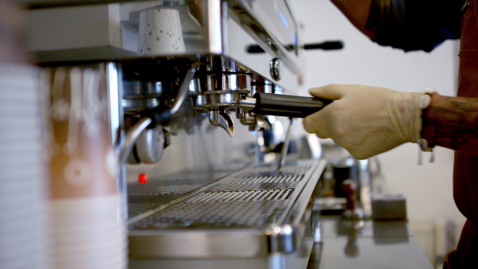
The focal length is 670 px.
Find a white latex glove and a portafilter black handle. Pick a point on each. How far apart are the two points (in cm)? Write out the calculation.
White latex glove: pixel (366, 118), depth ≈ 112.3 cm
Portafilter black handle: pixel (287, 105), depth ≈ 98.4 cm
Gap across the image ≈ 14.2 cm
Depth gap = 112.3 - 98.4 = 13.9 cm
Total distance = sqrt(gap across the image^2 + depth gap^2) = sqrt(14.2^2 + 13.9^2) = 19.9 cm
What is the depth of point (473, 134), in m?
1.088
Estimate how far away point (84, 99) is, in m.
0.765
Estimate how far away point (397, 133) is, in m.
1.125
